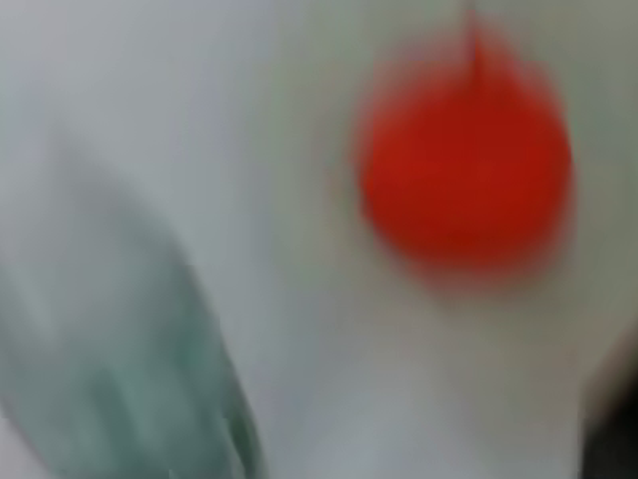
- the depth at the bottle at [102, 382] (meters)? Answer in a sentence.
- Looking through the camera, the bottle at [102, 382] is about 0.250m away.
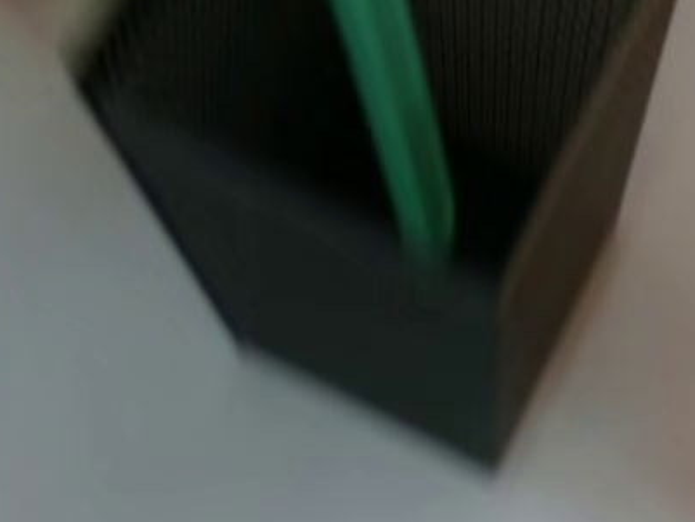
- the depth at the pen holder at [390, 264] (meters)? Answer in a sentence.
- Looking through the camera, the pen holder at [390, 264] is about 0.154m away.
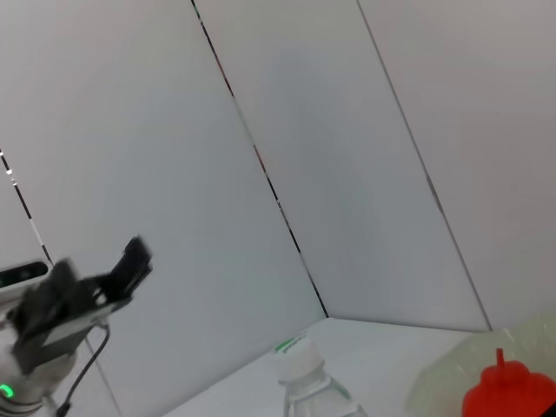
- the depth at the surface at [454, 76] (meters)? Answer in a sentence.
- Looking through the camera, the surface at [454, 76] is about 0.575m away.
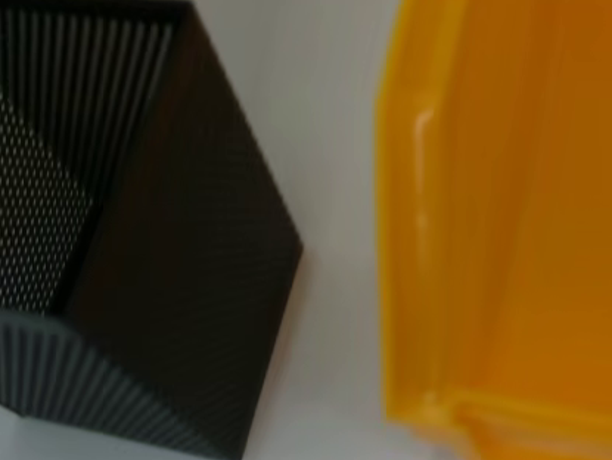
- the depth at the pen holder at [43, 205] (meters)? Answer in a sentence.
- Looking through the camera, the pen holder at [43, 205] is about 0.254m away.
